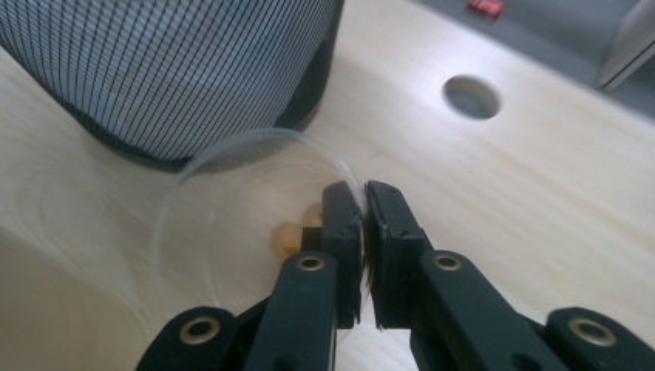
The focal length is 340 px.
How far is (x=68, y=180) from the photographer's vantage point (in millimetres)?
216

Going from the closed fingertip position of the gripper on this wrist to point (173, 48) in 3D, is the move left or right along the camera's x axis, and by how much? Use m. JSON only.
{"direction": "left", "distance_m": 0.075}

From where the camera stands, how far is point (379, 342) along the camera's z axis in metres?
0.187

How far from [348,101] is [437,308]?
232 mm

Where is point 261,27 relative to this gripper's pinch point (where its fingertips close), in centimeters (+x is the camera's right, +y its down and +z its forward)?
(-3.9, -7.9, 4.0)

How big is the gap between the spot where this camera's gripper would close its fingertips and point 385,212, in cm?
2.7

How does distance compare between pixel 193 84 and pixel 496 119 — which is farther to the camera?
pixel 496 119

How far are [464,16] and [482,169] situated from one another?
1409 mm

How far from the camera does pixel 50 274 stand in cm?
18.8

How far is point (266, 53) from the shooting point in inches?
6.55

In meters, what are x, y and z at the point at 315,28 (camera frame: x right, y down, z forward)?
(-0.006, -0.084, 0.180)

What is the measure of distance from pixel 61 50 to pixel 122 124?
0.153ft

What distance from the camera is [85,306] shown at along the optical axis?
18.2 cm

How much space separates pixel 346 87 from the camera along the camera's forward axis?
0.921 ft

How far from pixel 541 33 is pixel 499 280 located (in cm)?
158.0

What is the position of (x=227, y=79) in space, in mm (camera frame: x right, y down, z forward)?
(-49, -53, 167)

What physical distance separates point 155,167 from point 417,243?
0.205 m

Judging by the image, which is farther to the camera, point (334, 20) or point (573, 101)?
point (573, 101)

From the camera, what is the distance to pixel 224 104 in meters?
0.182

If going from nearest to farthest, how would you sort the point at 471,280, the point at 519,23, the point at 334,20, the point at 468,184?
the point at 471,280, the point at 334,20, the point at 468,184, the point at 519,23

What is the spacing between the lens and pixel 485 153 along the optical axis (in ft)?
0.860

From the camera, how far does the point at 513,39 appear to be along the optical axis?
4.452ft

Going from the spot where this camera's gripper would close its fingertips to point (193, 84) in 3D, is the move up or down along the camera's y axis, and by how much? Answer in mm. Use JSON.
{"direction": "up", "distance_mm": 55}

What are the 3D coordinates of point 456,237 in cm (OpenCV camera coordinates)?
(8.7, 3.5, 22.4)

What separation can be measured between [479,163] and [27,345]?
0.301 m

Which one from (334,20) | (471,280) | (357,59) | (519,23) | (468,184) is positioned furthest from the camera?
(519,23)
